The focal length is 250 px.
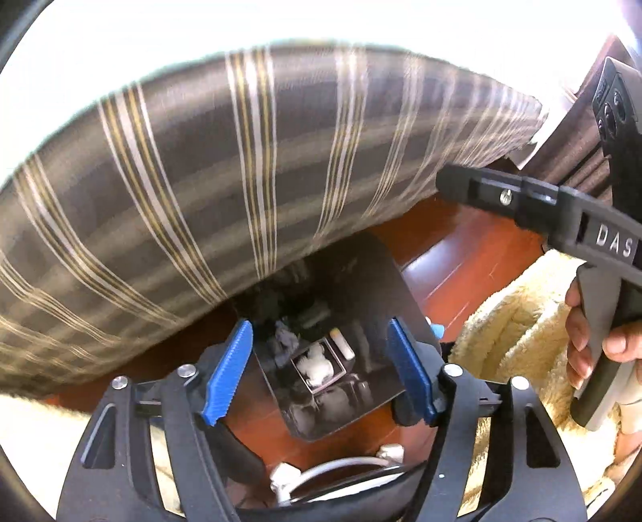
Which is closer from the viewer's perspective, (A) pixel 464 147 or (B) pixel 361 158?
(B) pixel 361 158

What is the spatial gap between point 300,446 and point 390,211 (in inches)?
16.04

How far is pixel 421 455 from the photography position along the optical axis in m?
0.339

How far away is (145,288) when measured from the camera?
0.298ft

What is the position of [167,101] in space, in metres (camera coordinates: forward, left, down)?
(0.049, 0.044, -0.045)

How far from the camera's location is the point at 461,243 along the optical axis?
22.75 inches

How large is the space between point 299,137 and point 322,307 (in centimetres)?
32.5

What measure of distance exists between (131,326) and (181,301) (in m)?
0.036

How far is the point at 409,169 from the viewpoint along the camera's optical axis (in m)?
0.141

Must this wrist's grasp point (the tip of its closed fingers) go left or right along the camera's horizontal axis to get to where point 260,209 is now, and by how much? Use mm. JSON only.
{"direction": "left", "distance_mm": 25}

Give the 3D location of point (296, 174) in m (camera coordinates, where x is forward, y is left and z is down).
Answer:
(0.097, 0.010, -0.034)

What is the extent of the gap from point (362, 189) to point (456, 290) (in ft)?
1.614

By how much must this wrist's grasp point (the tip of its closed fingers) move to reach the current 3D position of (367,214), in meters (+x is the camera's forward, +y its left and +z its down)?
(0.029, -0.031, -0.064)

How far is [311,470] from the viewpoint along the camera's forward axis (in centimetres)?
30.2

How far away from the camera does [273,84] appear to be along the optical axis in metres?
0.064

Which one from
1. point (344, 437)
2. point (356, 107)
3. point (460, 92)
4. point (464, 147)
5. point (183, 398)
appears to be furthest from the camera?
point (344, 437)

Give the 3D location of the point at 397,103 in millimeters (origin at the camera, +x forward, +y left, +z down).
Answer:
(95, -36, -72)

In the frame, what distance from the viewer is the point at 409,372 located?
8.4 centimetres

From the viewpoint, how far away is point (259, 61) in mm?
56

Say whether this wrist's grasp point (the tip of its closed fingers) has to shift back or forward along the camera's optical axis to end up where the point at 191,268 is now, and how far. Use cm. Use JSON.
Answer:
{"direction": "back", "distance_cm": 2.9}

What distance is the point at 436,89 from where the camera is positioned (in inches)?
3.91

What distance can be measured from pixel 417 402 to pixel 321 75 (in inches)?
4.66

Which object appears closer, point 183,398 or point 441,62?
point 183,398

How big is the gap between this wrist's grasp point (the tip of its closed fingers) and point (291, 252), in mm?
46

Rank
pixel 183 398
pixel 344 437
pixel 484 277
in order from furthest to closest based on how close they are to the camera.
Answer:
pixel 484 277 → pixel 344 437 → pixel 183 398

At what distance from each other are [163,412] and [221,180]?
0.078 meters
